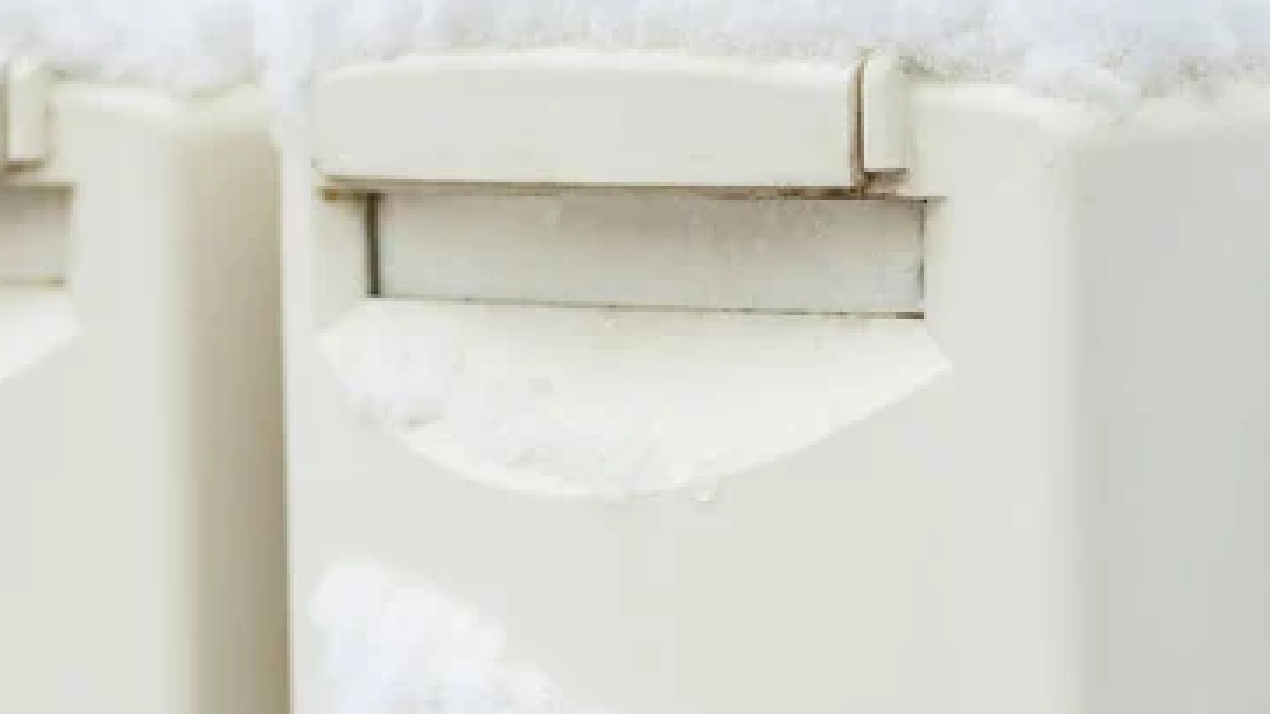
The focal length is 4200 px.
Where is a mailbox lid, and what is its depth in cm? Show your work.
Location: (593, 120)
Endpoints: (313, 120), (858, 120)
Apparent span = 858 - 313 = 545 px
Actual span ≈ 19.1 cm
Depth = focal length * actual span / apparent span = 4200 * 19.1 / 545 = 147.2 cm
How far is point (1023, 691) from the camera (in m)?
1.409
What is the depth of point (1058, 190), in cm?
140.3
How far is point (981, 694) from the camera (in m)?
1.416
